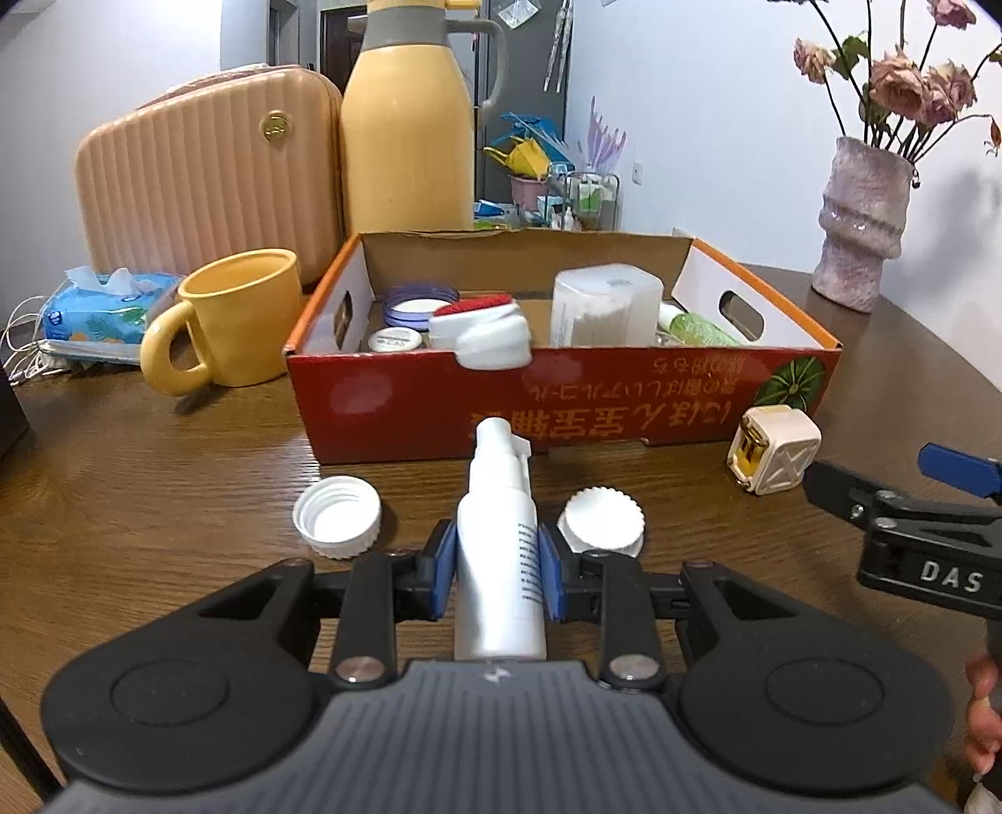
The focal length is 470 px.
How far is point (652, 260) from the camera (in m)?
0.426
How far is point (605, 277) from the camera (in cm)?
25.9
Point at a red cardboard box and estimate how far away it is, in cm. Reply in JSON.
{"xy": [438, 401], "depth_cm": 22.7}
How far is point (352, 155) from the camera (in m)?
0.382
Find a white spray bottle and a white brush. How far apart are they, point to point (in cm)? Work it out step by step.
White spray bottle: at (497, 551), depth: about 13.1 cm
White brush: at (482, 334), depth: about 14.9 cm
Offset across the image: about 6.6 cm
Depth offset = 14.9 - 13.1 = 1.8 cm
Distance = sqrt(offset across the image^2 + depth offset^2) = sqrt(6.6^2 + 1.8^2) = 6.8 cm
